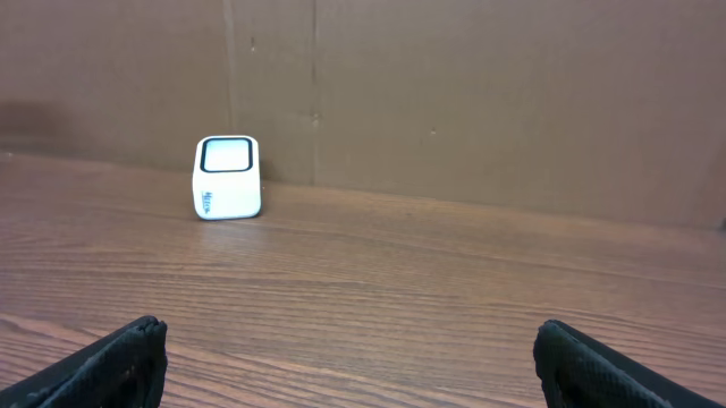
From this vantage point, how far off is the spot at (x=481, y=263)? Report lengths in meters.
0.456
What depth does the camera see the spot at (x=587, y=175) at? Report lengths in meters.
0.572
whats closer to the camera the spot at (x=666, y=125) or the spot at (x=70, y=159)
spot at (x=666, y=125)
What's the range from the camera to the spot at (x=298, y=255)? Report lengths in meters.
0.450
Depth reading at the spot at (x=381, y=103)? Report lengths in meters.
0.578
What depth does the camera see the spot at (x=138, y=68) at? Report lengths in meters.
0.625
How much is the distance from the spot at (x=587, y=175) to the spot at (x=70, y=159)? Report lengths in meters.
0.929
